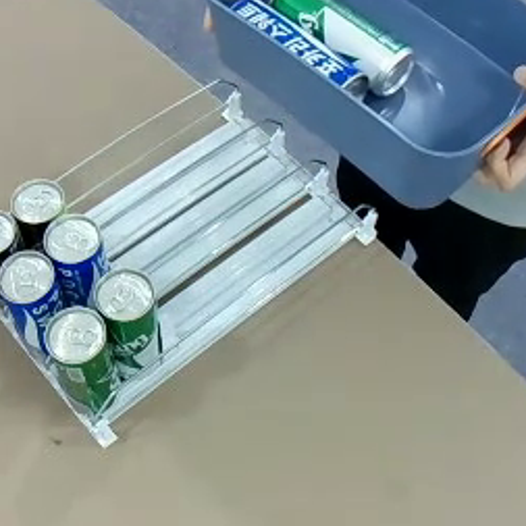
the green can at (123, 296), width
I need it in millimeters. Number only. 42
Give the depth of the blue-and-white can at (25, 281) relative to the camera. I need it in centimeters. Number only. 62.3
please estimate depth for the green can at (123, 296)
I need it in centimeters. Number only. 62.3
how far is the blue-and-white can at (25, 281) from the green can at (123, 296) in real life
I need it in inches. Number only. 3.4
